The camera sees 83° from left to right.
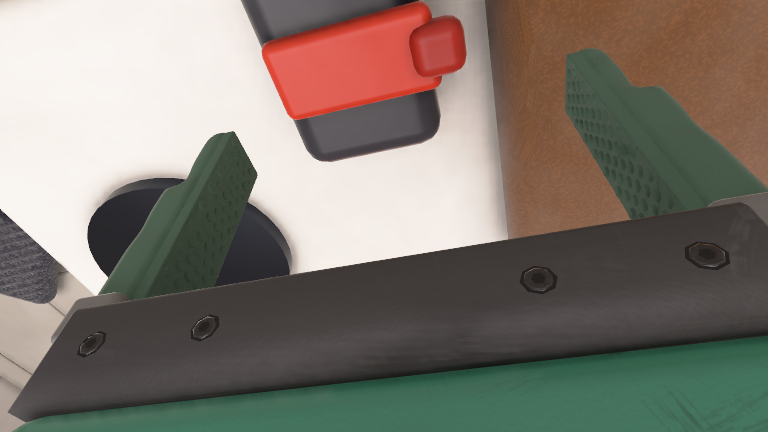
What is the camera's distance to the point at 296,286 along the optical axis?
0.07 metres

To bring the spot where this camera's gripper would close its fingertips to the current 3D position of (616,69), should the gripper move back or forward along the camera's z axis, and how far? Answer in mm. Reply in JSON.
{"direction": "back", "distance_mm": 31}

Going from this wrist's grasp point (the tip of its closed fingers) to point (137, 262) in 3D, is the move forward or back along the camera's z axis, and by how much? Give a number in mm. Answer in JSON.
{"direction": "back", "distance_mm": 42}

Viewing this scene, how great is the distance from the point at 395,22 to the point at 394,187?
16.2cm

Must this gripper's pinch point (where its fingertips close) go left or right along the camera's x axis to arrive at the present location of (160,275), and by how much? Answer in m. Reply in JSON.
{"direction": "left", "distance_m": 0.057}

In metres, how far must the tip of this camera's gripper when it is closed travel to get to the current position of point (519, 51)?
0.13

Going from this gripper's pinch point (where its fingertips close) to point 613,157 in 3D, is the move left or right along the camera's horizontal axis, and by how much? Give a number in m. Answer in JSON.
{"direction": "right", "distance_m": 0.053}

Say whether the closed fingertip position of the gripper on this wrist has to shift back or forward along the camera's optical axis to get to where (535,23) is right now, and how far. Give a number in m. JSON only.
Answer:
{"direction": "forward", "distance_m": 0.078}

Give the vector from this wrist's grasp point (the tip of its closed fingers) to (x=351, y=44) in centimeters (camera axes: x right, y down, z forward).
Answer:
(-2.0, -5.3, 7.0)

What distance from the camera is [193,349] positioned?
65mm

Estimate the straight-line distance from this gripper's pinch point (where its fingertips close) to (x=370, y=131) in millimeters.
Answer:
116

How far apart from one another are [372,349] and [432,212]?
1.052ft

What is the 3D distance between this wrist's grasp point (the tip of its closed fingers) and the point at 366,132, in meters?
0.12

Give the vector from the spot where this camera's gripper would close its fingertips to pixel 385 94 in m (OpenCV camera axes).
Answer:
(-0.003, -0.033, 0.087)

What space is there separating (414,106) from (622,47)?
0.378 ft

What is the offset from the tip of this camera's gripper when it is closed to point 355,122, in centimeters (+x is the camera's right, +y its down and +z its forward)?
(-2.1, -2.3, 11.0)

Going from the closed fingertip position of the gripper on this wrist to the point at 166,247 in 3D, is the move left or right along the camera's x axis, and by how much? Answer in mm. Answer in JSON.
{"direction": "left", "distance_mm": 59}

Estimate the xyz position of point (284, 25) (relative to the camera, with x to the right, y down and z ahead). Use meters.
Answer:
(-0.051, -0.097, 0.223)

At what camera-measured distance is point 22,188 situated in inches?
14.42

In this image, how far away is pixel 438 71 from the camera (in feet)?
0.73
